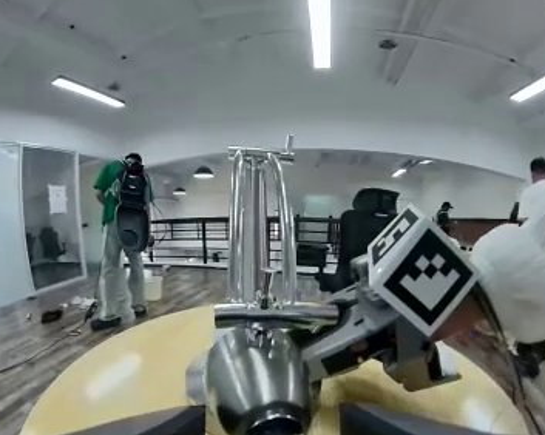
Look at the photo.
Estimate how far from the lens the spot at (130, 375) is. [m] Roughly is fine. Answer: 0.2 m
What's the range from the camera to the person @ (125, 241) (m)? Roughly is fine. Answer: 1.9 m
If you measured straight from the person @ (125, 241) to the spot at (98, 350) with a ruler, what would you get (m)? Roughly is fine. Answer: 1.9 m
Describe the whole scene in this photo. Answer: A shiny metal object with upright chrome tubes stands over a pale yellow round tabletop, next to a gripper-like device carrying a black and white patterned marker. Behind it is a large white room with strip lights, a dark railing and a black office chair. A person with a backpack and a green top stands on the left, and other people are partly visible on the right.
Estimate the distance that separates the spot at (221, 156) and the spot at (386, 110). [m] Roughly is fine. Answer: 2.9 m
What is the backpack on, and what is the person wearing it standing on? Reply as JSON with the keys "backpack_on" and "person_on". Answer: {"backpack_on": "the person's back", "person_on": "the floor"}
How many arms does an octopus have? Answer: Eight arms
